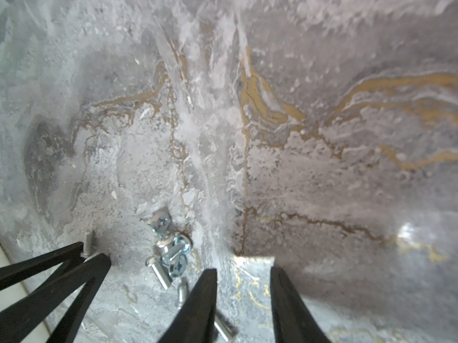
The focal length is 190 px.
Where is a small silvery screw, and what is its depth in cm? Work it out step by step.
Pixel: (152, 262)
Edge pixels: (148, 257), (170, 286)
Size in pixels = sqrt((170 - 148)**2 + (286 - 257)**2) = 36 px
Real size ~ 2.4 cm
Distance from the camera = focal length * real size / size in pixels = 190 * 2.4 / 36 = 12.7 cm
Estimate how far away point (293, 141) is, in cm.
7.8
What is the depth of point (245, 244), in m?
0.100
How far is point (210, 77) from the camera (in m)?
0.086
